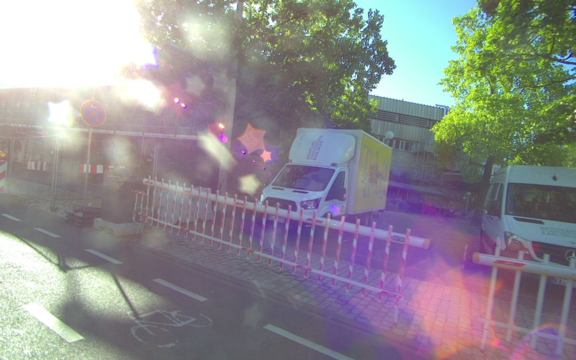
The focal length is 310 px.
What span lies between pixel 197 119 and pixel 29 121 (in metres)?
16.9

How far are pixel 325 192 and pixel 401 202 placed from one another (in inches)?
1133

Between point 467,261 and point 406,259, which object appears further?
point 467,261

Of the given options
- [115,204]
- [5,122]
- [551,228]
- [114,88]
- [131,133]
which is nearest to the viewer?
[551,228]

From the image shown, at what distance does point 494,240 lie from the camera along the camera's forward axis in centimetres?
714

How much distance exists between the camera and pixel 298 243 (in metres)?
8.07

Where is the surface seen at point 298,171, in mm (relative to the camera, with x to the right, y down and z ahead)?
(337, -266, 10347)

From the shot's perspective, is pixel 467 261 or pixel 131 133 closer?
pixel 467 261

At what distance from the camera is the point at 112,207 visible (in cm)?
689

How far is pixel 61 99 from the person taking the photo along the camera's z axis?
23067 millimetres

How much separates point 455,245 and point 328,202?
5786mm

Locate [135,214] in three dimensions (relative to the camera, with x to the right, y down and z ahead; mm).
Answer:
(-3401, 739, 6876)

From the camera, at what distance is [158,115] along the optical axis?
18617mm

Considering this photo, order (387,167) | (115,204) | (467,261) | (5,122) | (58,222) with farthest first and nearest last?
(5,122) → (387,167) → (467,261) → (58,222) → (115,204)

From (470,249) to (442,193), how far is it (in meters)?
26.6

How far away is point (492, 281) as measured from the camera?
6.47 metres

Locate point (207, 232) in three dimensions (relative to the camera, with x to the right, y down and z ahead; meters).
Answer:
(-2.16, 1.36, 8.32)

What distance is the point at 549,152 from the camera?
17228 mm

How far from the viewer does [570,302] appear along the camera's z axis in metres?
5.67

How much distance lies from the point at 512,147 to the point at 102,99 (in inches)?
1038

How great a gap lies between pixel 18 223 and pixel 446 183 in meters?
49.9

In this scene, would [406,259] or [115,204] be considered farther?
[406,259]

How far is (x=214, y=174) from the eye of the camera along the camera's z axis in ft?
44.0
